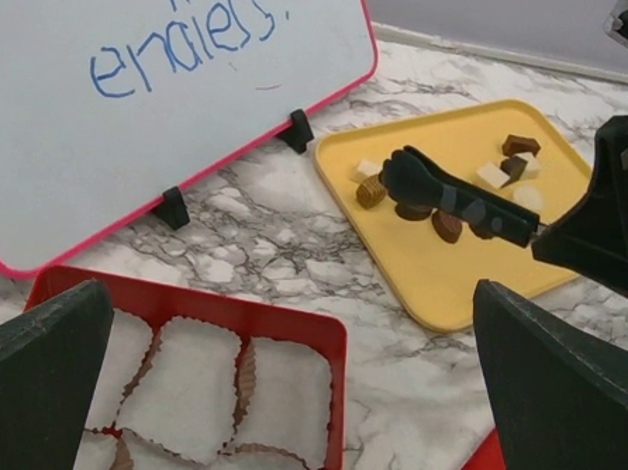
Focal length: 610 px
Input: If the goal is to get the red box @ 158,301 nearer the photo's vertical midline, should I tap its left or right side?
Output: left
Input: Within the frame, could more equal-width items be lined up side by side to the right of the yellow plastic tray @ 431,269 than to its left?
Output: no
